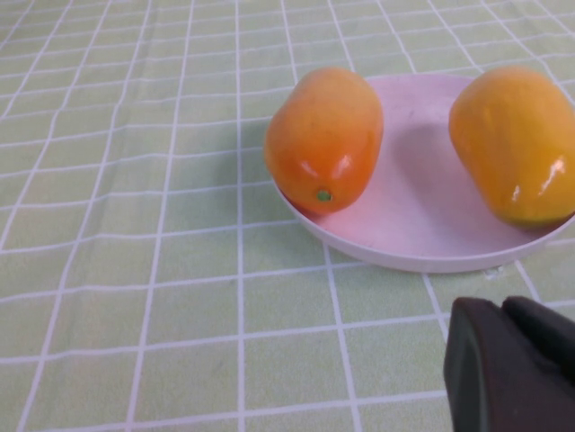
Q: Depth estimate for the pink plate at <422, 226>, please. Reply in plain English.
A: Around 0.307 m.
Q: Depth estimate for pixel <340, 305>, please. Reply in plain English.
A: Around 0.273 m.
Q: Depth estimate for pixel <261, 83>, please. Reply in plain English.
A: Around 0.453 m.
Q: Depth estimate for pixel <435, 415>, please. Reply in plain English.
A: Around 0.227 m.
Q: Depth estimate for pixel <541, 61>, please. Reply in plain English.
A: Around 0.438 m.
